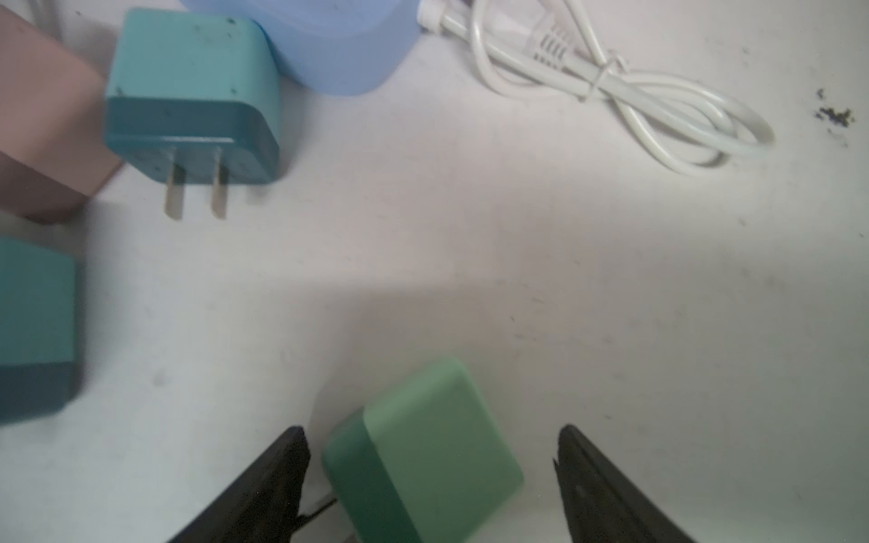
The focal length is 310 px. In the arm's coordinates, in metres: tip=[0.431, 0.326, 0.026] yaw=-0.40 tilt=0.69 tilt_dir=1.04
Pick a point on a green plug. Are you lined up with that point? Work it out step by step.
Green plug: pixel (423, 469)
Spot straight below the gripper: (430, 440)
Gap right in the image ≈ -0.003 m
Gap up in the image ≈ -0.004 m
Image right, in the arm's axes = (cos(yaw), sin(yaw)) = (cos(-0.40), sin(-0.40)) = (0.921, -0.389)
Image up, in the arm's axes = (-sin(yaw), cos(yaw)) = (0.389, 0.921)
Move = gap right × image right + gap up × image up = -0.003 × (0.921, -0.389) + (-0.004) × (0.389, 0.921) = (-0.004, -0.003) m
Target = tip + move = (0.431, 0.326) + (-0.004, -0.003) = (0.427, 0.323) m
Distance to move = √((-0.004)² + (-0.003)²) = 0.005 m
Lined up (within 0.02 m)? 0.005 < 0.02, so yes
